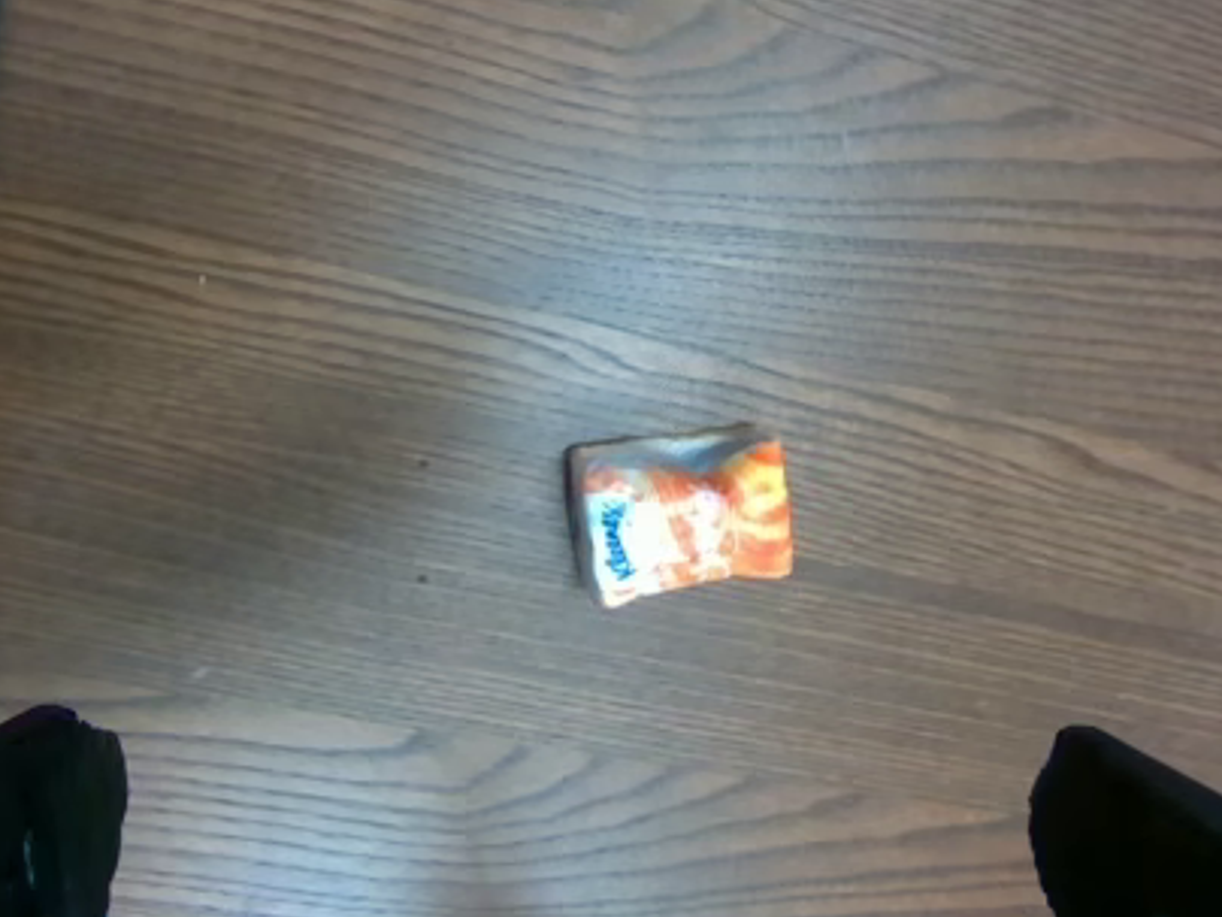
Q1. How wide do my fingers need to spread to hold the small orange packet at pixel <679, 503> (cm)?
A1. Roughly 7.7 centimeters

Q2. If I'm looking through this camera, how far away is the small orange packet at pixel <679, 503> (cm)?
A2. Roughly 34.1 centimeters

